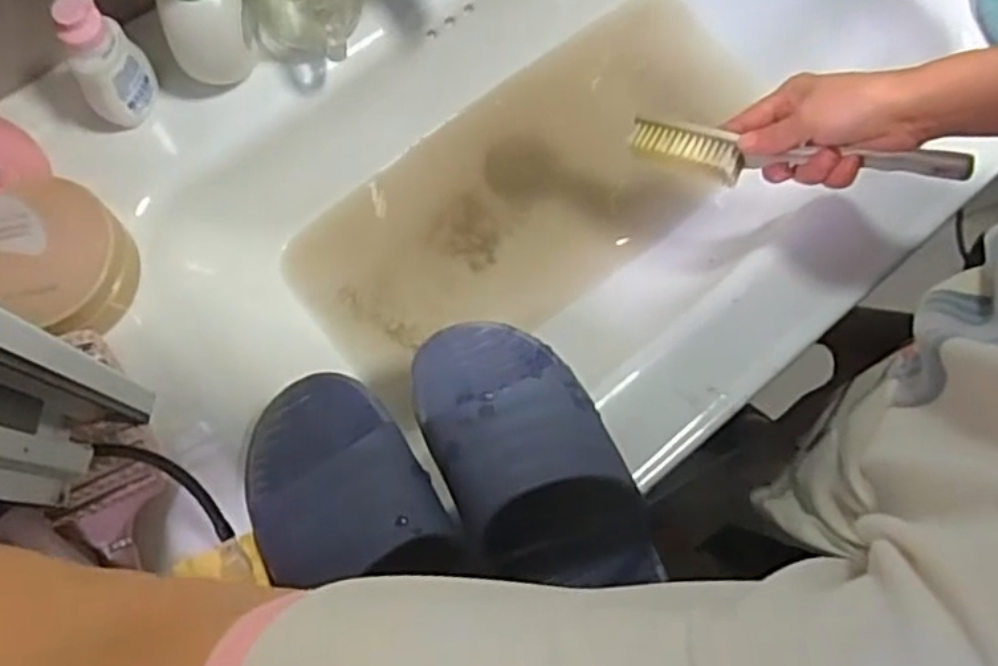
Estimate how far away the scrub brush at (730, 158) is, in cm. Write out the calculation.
Opposite edges: (629, 143), (971, 177)
Real size across the line of sight ≈ 23.9 cm
Size in the image = sqrt((971 - 629)^2 + (177 - 143)^2) = 344 px
Focal length ≈ 780 px
Depth = focal length * real size / size in the image = 780 * 23.9 / 344 = 54.2 cm
